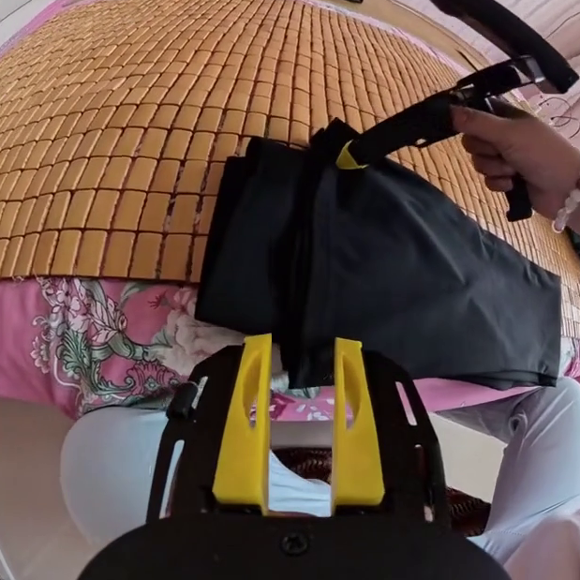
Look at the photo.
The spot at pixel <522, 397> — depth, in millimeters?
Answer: 460
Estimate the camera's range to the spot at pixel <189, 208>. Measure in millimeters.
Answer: 260
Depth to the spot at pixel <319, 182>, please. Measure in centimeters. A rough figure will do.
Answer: 25
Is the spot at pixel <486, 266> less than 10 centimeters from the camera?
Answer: no
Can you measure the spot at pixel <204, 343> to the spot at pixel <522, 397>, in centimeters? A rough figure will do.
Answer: 72
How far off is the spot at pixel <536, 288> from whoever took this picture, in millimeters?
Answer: 384
